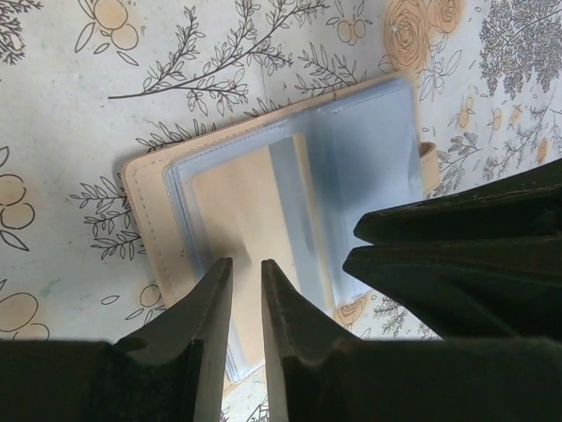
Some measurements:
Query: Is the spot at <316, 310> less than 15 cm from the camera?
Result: yep
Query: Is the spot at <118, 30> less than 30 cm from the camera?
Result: yep
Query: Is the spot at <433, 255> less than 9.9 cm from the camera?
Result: nope
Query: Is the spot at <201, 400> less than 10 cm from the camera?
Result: yep
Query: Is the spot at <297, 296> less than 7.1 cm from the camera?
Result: nope
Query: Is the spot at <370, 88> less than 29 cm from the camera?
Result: yep
